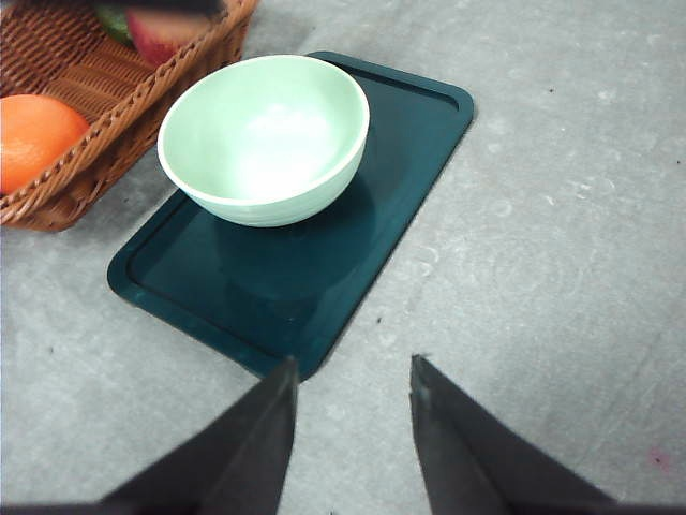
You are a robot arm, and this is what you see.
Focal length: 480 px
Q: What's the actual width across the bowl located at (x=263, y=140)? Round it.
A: 13 centimetres
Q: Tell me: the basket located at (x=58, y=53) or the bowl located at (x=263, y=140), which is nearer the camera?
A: the bowl
